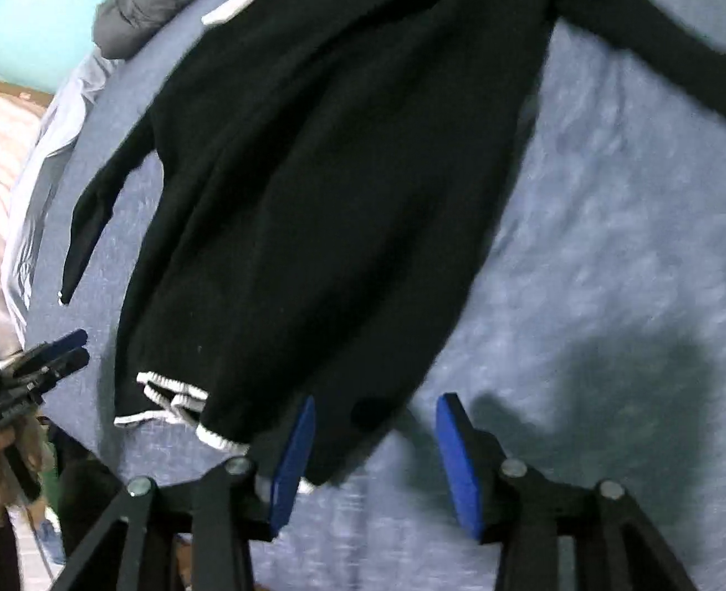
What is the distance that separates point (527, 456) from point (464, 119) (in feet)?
0.574

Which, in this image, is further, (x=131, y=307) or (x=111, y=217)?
(x=111, y=217)

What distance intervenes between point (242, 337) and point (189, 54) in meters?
0.461

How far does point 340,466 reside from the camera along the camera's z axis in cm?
16.3

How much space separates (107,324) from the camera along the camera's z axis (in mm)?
348

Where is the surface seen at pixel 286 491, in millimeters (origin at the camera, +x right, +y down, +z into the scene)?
(-20, 51, 77)

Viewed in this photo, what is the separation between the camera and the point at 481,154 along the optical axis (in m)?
0.160

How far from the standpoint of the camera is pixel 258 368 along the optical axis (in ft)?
0.516

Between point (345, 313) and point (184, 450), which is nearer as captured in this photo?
point (345, 313)

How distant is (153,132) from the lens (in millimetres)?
313

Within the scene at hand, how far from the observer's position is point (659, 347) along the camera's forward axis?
4.20 inches

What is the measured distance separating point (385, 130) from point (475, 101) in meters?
0.055

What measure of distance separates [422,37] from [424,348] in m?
0.198

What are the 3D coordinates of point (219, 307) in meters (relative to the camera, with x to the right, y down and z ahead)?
(-0.094, 0.007, 0.208)

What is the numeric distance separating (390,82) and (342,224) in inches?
3.83

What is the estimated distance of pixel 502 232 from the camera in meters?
0.159

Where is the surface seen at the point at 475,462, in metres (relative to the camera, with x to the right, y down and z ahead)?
(0.029, 0.043, 0.078)

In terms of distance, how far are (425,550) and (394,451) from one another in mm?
57

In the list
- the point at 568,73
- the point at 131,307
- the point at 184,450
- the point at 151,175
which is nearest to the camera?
the point at 568,73

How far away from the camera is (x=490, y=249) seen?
0.160 m

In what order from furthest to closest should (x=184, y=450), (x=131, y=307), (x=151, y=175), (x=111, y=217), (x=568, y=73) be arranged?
(x=111, y=217), (x=151, y=175), (x=131, y=307), (x=184, y=450), (x=568, y=73)

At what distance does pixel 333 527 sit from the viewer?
15.9cm

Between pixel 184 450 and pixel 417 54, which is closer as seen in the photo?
pixel 417 54
